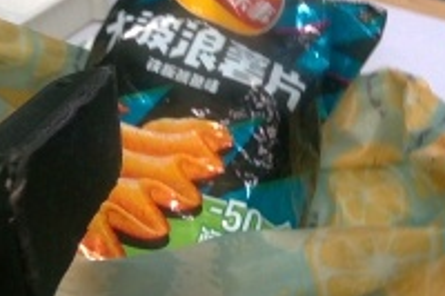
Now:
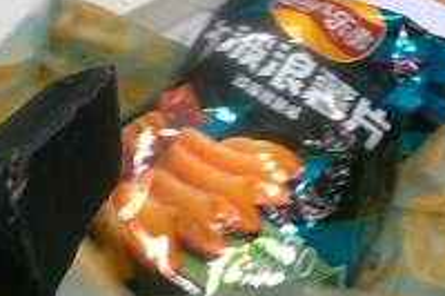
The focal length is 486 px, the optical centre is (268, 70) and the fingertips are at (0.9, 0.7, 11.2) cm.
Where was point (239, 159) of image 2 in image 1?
[165, 139]
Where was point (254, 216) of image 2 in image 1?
[192, 192]
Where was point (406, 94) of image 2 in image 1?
[314, 57]
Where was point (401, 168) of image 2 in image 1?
[322, 130]
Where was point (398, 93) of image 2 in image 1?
[306, 56]
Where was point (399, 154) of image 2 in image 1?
[318, 117]
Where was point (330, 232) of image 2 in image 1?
[270, 192]
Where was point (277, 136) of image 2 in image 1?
[199, 111]
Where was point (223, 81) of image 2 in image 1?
[135, 67]
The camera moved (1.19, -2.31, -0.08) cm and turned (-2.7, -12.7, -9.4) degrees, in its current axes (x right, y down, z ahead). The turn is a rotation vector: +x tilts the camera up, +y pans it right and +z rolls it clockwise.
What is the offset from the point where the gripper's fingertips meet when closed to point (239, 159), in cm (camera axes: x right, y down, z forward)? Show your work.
In image 1: (165, 139)
Lens distortion: small
Corrected for the turn = (165, 139) rotated by (2.7, 12.7, 9.4) degrees = (266, 106)
Disparity in y = 106 - 159 = -53 px
Pixels from centre = 106 - 70 = 36 px
Depth = (focal length · move down - pixels from centre · move ahead) / disparity = (486 · (-2.31) - 36 · (-0.08)) / (-53) = (-1122.66 - (-2.88)) / (-53) = -1119.78 / (-53) = 21.1 cm
Right of the camera = (x - centre x) · depth / focal length = (239 - 268) · 21.1 / 486 = -1.3 cm
Down from the camera = (y - centre y) · depth / focal length = (159 - 70) · 21.1 / 486 = 3.9 cm
Offset = (right, down, depth) - fingertips = (-1.3, 3.9, 21.1) - (0.9, 0.7, 11.2) = (-2.2, 3.2, 9.9) cm
If I closed now, would that point be between the fingertips? no
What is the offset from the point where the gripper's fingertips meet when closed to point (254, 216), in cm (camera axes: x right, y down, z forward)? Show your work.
In image 1: (192, 192)
Lens distortion: small
Corrected for the turn = (192, 192) rotated by (2.7, 12.7, 9.4) degrees = (284, 161)
Disparity in y = 161 - 216 = -55 px
Pixels from centre = 161 - 70 = 91 px
Depth = (focal length · move down - pixels from centre · move ahead) / disparity = (486 · (-2.31) - 91 · (-0.08)) / (-55) = (-1122.66 - (-7.28)) / (-55) = -1115.38 / (-55) = 20.3 cm
Right of the camera = (x - centre x) · depth / focal length = (254 - 268) · 20.3 / 486 = -0.6 cm
Down from the camera = (y - centre y) · depth / focal length = (216 - 70) · 20.3 / 486 = 6.1 cm
Offset = (right, down, depth) - fingertips = (-0.6, 6.1, 20.3) - (0.9, 0.7, 11.2) = (-1.5, 5.4, 9.1) cm
If I closed now, would that point be between the fingertips? no
